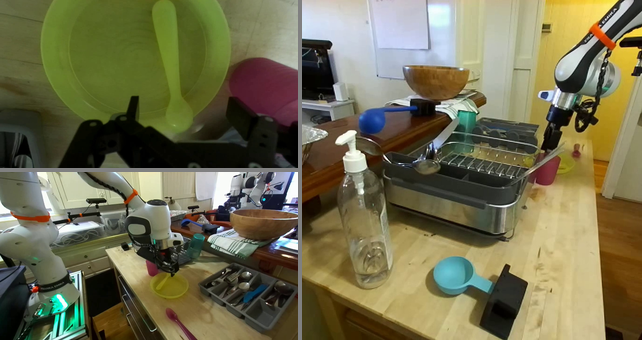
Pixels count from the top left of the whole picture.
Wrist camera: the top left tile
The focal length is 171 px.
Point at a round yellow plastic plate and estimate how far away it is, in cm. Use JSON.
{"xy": [105, 58], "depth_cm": 18.6}
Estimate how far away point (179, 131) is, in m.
0.211
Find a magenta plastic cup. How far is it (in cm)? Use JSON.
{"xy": [267, 86], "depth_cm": 15.3}
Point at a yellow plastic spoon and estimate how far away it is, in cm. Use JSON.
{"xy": [172, 68], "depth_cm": 19.0}
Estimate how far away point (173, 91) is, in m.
0.196
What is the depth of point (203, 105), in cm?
20.3
